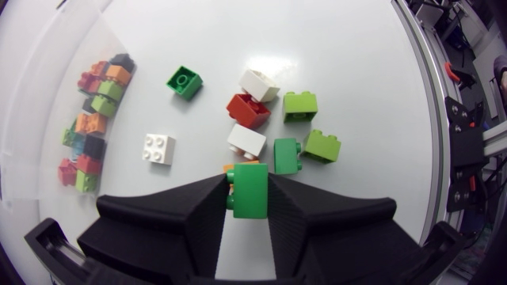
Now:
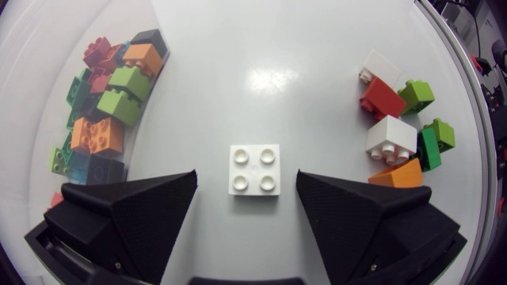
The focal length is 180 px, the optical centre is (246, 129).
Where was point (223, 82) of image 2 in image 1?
[159, 92]
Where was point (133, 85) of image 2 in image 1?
[111, 93]
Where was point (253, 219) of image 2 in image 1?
[158, 176]
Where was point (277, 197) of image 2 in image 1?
[171, 166]
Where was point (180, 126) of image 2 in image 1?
[134, 118]
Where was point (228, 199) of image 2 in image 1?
[149, 163]
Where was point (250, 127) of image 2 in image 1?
[165, 123]
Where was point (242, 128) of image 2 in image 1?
[162, 123]
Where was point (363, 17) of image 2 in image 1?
[294, 25]
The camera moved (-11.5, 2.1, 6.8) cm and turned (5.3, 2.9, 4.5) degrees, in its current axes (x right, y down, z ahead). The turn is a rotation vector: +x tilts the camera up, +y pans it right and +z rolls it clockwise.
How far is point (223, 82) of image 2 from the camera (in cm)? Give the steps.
Match in image 1: (159, 92)
Lens distortion: too large to triangulate
Depth by eye ≈ 15.4 cm
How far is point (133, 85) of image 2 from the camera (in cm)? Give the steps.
Match in image 1: (111, 93)
Lens distortion: too large to triangulate
Depth by eye ≈ 13.1 cm
